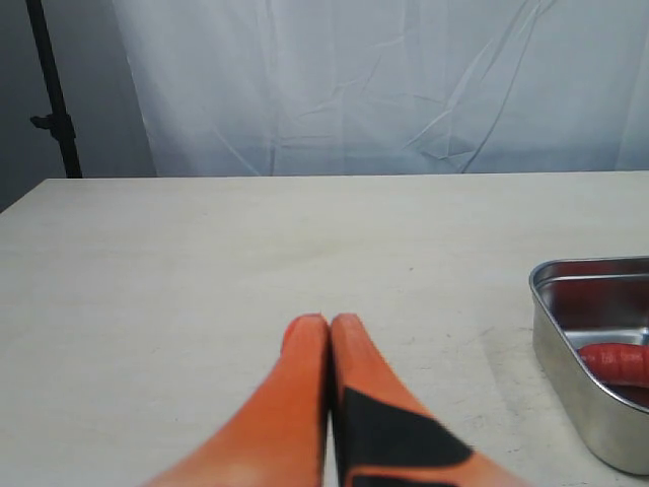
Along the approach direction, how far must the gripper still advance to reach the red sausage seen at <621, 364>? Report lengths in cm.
18.7cm.
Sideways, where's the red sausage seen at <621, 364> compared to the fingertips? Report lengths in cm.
Probably 20.2cm right.
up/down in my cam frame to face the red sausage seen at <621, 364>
Move down in the image.
